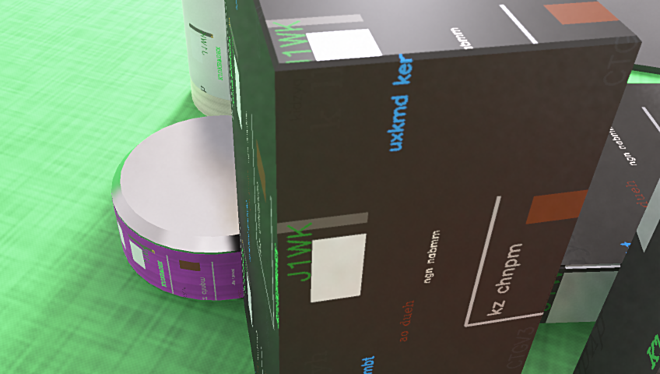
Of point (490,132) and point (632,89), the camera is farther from point (632,89).
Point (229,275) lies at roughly 26 centimetres from the camera.
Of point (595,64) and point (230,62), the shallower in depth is point (595,64).
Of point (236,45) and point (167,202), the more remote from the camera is point (167,202).
